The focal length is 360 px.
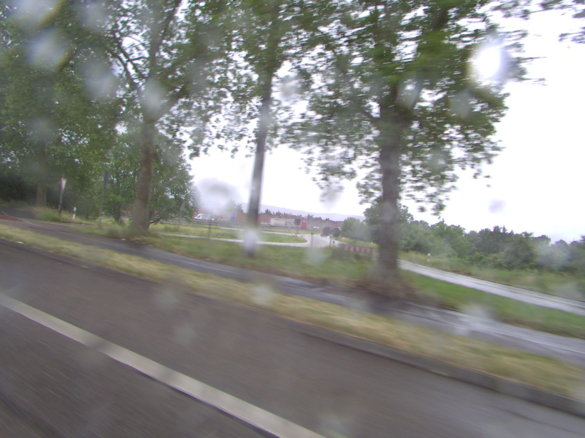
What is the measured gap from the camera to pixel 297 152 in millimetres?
8495

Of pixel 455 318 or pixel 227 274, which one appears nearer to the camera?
pixel 455 318

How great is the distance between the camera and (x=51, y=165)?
29211mm

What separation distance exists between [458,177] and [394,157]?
3.52 metres

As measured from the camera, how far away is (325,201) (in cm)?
1456

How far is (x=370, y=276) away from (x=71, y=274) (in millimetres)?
7168

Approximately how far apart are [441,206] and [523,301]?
4499 millimetres

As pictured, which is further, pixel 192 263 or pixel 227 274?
pixel 192 263

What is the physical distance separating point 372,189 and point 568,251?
22829 millimetres

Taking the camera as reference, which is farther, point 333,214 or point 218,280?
point 333,214

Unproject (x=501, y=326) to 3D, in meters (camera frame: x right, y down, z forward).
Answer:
(4.38, 2.19, 7.55)

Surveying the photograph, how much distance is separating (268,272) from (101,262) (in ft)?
16.0

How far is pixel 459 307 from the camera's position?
28.7 ft

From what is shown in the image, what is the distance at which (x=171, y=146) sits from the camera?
60.0 feet

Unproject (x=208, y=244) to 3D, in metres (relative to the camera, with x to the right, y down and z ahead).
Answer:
(-4.45, 1.31, 19.04)

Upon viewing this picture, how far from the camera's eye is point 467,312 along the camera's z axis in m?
8.52

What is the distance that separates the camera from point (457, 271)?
2862 cm

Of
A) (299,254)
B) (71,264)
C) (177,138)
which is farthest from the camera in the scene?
(299,254)

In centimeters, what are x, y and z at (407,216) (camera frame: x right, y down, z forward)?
(2331, -53, 7347)

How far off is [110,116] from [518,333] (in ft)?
55.3

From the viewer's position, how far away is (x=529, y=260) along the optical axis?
30671 mm

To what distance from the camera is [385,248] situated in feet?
32.2

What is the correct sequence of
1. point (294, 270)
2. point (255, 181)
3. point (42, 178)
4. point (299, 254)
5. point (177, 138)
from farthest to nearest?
point (42, 178)
point (299, 254)
point (177, 138)
point (255, 181)
point (294, 270)
